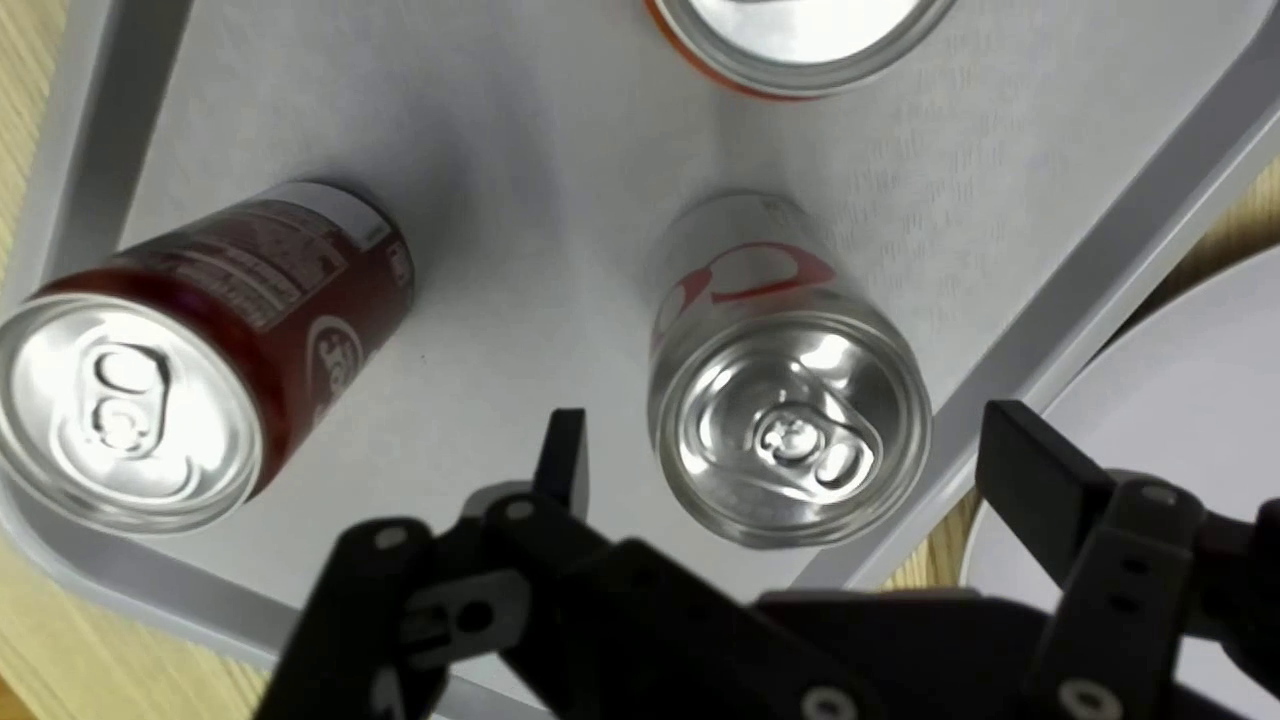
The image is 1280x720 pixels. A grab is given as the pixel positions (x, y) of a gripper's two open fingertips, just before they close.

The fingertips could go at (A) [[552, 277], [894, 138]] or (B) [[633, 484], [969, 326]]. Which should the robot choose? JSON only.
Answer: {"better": "B", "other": "slips"}

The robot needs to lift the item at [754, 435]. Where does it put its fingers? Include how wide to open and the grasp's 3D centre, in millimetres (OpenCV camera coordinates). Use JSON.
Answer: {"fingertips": [[615, 421], [936, 316]], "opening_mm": 77, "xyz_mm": [28, 4, 168]}

